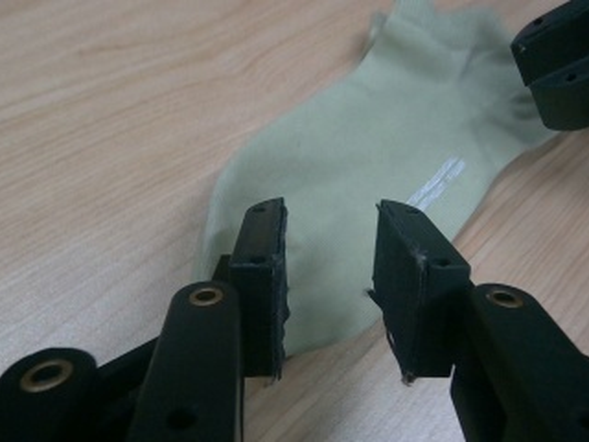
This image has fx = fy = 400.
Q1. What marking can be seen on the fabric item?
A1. It has a small whitish streak on it.

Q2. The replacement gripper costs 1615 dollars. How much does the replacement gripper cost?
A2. The replacement gripper costs 1615 dollars.

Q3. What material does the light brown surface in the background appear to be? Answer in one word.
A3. Wood

Q4. How far off is point (492, 54) from the sock at (381, 157)?
A4. 3.5 inches

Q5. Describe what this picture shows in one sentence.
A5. Black robot gripper fingers are positioned over a pale green piece of fabric, which looks like a sock, lying on a light wooden surface.

